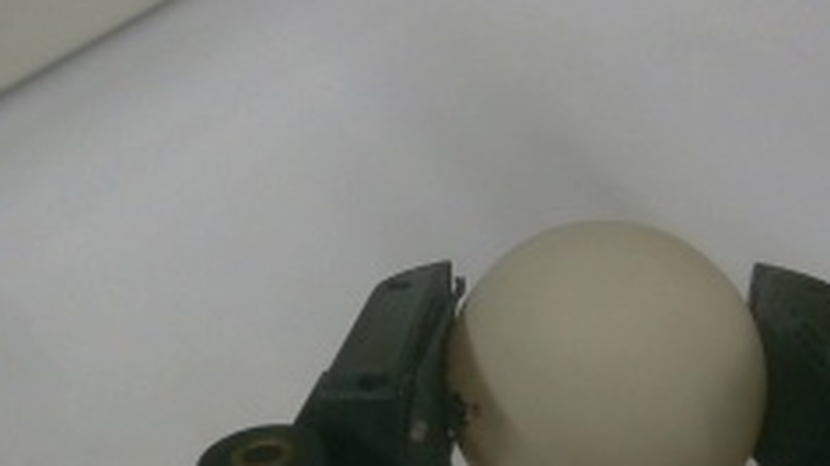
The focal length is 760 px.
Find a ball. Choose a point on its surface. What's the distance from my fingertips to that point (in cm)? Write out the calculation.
Where the fingertips would meet: at (584, 331), depth ~ 11.2 cm
Ball: at (604, 348), depth ~ 8.8 cm
Forward = object depth - fingertip depth = 8.8 - 11.2 = -2.4 cm
Right of the fingertips ~ 0.0 cm
Down from the fingertips ~ 0.1 cm
Straight-line distance = sqrt(forward**2 + right**2 + down**2) = sqrt((-2.4)**2 + 0.0**2 + 0.1**2) = 2.4 cm
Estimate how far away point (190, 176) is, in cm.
28.3
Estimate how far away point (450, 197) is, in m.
0.286
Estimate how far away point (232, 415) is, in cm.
25.4
